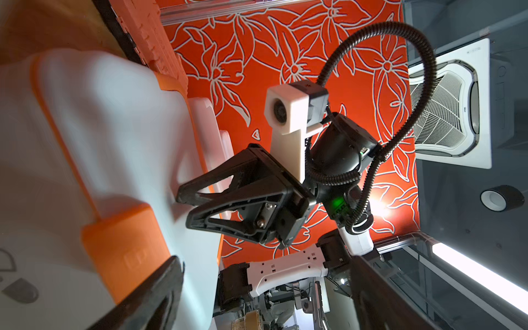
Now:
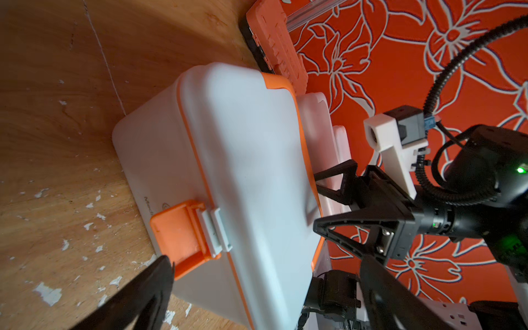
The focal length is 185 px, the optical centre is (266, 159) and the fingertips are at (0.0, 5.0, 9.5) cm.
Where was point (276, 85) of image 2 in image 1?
[169, 87]
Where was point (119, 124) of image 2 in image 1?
out of view
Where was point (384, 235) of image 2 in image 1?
[266, 209]
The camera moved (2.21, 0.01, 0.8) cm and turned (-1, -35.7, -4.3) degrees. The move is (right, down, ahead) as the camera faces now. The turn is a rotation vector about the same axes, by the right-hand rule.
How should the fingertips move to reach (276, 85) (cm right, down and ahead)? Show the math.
In image 1: (169, 87)
Lens distortion: small
Without the rotation = (169, 87) rotated by (1, 35.7, 4.3) degrees = (297, 88)
Disparity in x = 297 - 276 = 21 px
Pixels from centre = 297 - 266 = 31 px
Depth = (focal length * move right - pixels from centre * move ahead) / disparity = (185 * 2.21 - 31 * 0.8) / 21 = (408.85 - 24.8) / 21 = 384.05 / 21 = 18.3 cm
Right of the camera ≈ 0.9 cm
Down from the camera ≈ -6.9 cm
Offset = (right, down, depth) - fingertips = (0.9, -6.9, 18.3) - (0.0, 5.0, 9.5) = (0.9, -11.9, 8.8) cm
Between the fingers? no
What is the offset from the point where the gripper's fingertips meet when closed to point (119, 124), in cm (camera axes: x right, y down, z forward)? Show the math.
In image 1: out of view, so can't triangulate
Estimated depth ≈ 17.8 cm
Right of the camera ≈ -14.2 cm
Down from the camera ≈ -3.2 cm
Offset = (right, down, depth) - fingertips = (-14.2, -3.2, 17.8) - (0.0, 5.0, 9.5) = (-14.2, -8.2, 8.3) cm
Between the fingers? no
